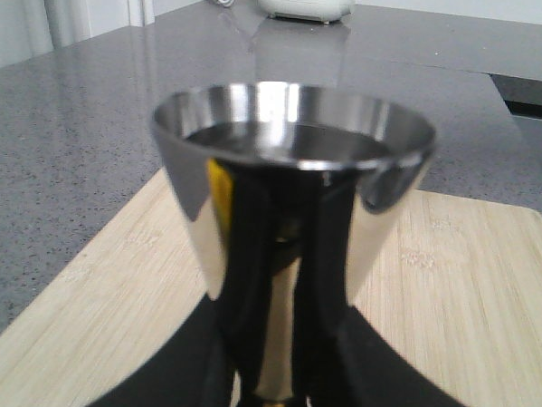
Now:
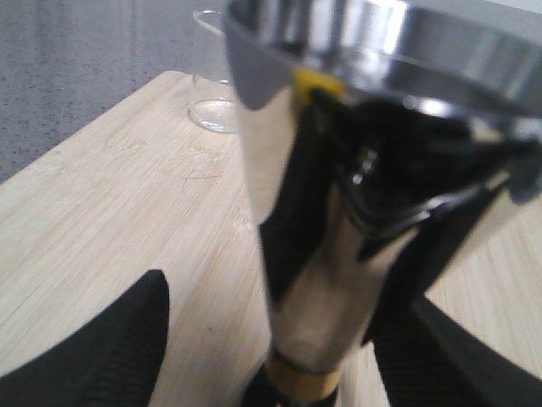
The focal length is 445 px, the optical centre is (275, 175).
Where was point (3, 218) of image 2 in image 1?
[42, 330]
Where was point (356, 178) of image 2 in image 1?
moved
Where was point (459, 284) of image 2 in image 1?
[454, 354]
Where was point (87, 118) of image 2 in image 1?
[109, 208]
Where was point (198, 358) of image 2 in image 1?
out of view
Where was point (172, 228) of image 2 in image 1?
hidden
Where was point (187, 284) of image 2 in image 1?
hidden
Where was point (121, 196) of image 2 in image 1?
[142, 294]
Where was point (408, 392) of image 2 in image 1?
on the gripper
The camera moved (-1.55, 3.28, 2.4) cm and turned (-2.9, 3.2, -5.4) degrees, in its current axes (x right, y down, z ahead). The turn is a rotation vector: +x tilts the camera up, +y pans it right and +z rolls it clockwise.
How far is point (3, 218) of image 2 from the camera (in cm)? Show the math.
Same point in image 1: (42, 330)
Lens distortion: small
With the camera's turn undone = (42, 330) rotated by (2.9, -3.2, 5.4) degrees = (0, 286)
Disparity in y = 286 − 218 = 68 px
Pixels from centre = 286 − 175 = 111 px
Depth = (focal length × move down − pixels from centre × move ahead) ÷ disparity = (445 × 3.28 − 111 × 2.4) ÷ 68 = (1459.6 − 266.4) ÷ 68 = 1193.2 ÷ 68 = 17.5 cm
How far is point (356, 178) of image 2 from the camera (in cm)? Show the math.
Same point in image 1: it moved, so can't triangulate
Estimated depth ≈ 6.5 cm
